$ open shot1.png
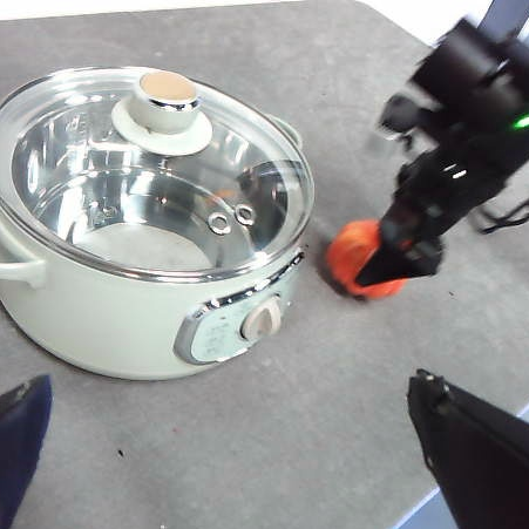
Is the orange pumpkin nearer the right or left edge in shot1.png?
right
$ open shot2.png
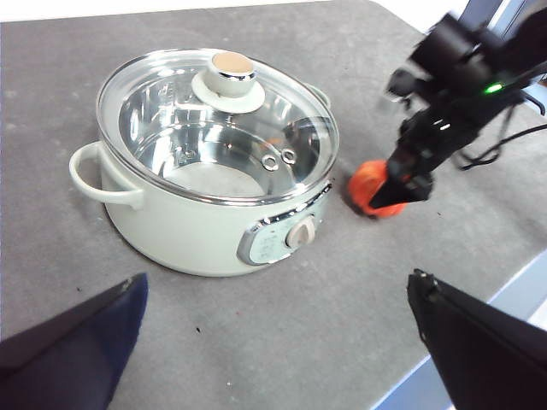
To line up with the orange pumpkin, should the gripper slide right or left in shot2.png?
right
